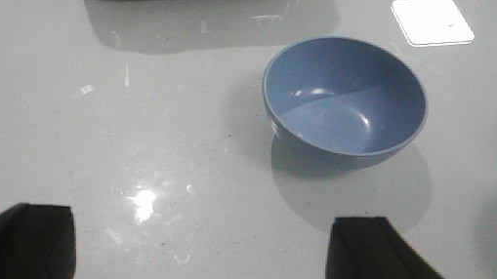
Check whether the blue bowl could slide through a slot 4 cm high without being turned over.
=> nope
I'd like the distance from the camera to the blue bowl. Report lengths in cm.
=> 46.3 cm
